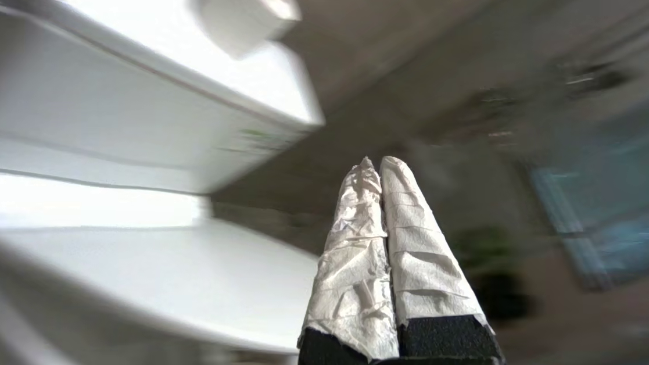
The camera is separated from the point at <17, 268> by 47.4 centimetres.
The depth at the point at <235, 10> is 47.1 centimetres.
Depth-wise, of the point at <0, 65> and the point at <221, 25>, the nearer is the point at <0, 65>.
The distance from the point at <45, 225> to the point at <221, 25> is 36.3 centimetres.
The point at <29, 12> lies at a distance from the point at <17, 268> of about 30.8 centimetres.
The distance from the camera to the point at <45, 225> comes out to 53.1 centimetres.
